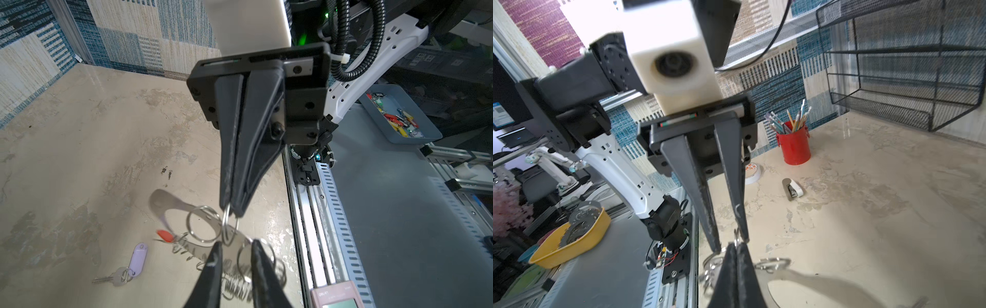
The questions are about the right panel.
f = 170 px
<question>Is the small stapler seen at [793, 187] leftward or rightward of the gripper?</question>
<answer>Right, judging by the image.</answer>
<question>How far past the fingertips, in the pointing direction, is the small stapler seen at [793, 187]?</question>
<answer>Approximately 329 mm.</answer>
